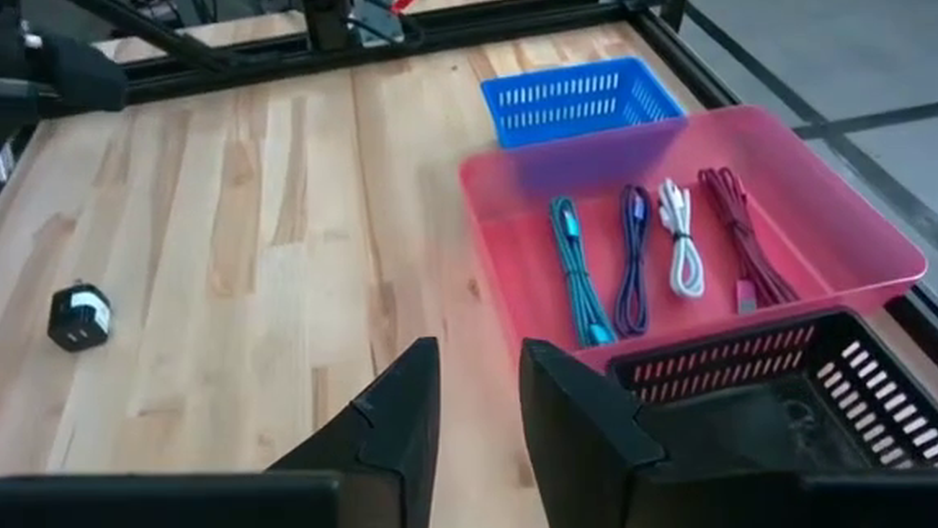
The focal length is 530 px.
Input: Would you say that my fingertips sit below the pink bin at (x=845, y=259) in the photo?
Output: yes
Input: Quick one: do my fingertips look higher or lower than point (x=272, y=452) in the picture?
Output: higher
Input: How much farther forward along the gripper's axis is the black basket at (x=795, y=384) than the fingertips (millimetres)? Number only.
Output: 195
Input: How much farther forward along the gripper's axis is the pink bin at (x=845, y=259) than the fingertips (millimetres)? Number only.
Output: 250
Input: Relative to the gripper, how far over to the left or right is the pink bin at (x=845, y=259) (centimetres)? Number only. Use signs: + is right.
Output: 27.0
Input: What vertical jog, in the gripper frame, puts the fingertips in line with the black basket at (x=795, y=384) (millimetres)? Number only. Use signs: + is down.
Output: 127
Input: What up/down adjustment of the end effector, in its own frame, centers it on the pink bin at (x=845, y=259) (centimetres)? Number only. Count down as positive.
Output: 6.1
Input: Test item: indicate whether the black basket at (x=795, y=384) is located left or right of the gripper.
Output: right
